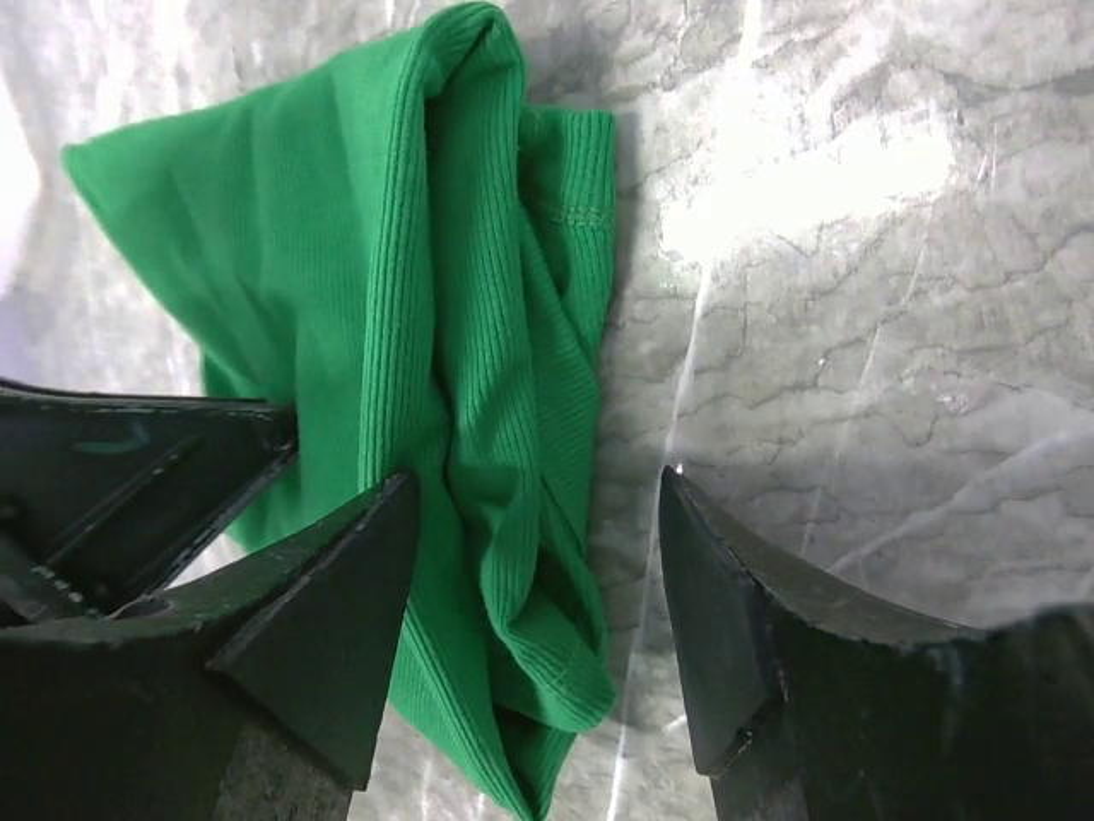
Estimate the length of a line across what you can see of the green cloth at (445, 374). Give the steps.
Physical size ≈ 17.0 cm
Opposite edges: (306, 75), (604, 715)
Size in pixels = √((604 - 306)² + (715 - 75)²) = 706 px
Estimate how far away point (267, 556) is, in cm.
9.6
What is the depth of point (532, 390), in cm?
14.5
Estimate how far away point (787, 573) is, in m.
0.09
